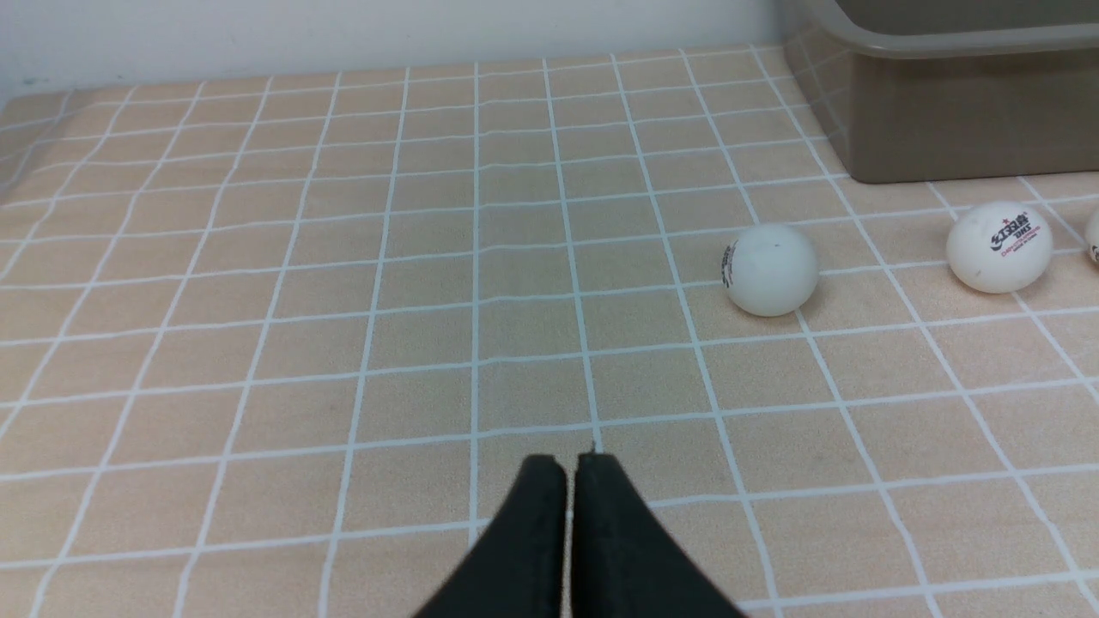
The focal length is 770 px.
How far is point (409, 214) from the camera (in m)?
0.420
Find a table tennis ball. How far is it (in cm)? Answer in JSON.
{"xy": [768, 263], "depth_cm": 32.0}
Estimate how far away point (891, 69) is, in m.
0.353
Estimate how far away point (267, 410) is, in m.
0.321
